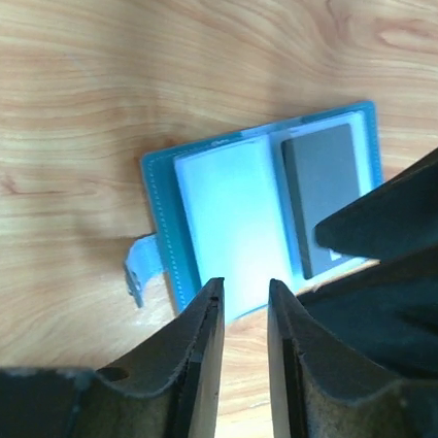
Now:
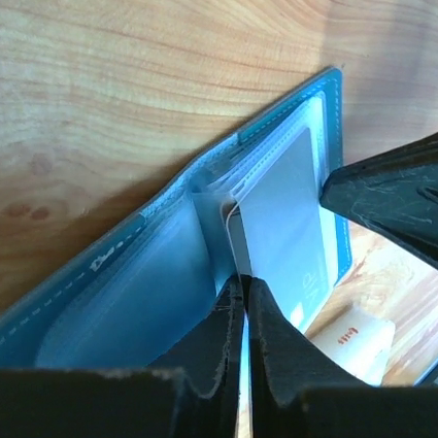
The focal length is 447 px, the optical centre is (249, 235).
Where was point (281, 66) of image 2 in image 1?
[302, 104]
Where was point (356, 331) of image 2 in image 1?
hidden
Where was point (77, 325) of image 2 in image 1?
[184, 223]
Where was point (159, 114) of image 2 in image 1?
[227, 126]
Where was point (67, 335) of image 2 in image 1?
[179, 228]
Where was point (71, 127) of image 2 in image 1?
[185, 128]
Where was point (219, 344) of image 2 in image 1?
on the gripper
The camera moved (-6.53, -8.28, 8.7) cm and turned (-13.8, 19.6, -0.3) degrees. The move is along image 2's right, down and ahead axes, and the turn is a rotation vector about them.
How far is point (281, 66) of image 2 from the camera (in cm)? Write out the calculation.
Same point in image 1: (302, 104)
Lens distortion: small
Corrected for the turn = (302, 104) rotated by (13.8, -19.6, 0.3) degrees = (145, -30)
Shift in x = 145 - 281 = -136 px
Pixels from centre = 145 - 249 = -104 px
Depth = (focal length · move right - pixels from centre · move ahead) / shift = (447 · (-6.53) - (-104) · 8.7) / (-136) = (-2918.91 - (-904.8)) / (-136) = -2014.11 / (-136) = 14.8 cm
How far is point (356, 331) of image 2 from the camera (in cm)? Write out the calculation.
Same point in image 1: hidden, so can't triangulate
Estimated depth ≈ 24.6 cm
